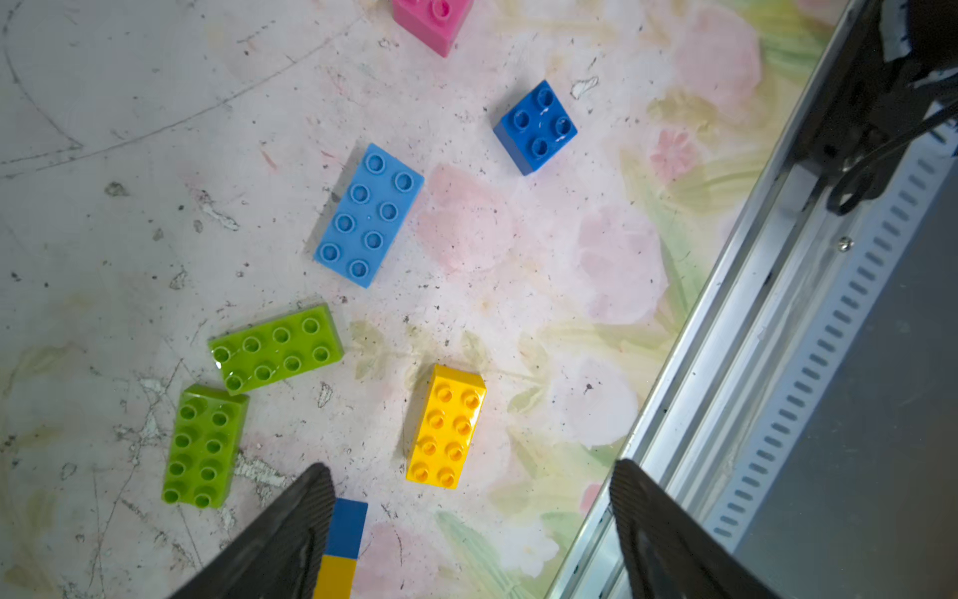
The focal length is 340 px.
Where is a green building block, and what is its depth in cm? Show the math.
Location: (211, 417)
Endpoints: (191, 504), (216, 389)
Size in pixels = sqrt((216 - 191)**2 + (504 - 389)**2) = 118 px
Physical size ~ 6.4 cm
Distance = focal length * physical size / size in pixels = 340 * 6.4 / 118 = 18.4 cm
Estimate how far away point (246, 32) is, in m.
0.171
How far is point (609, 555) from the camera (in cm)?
25.4
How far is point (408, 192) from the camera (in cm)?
17.6
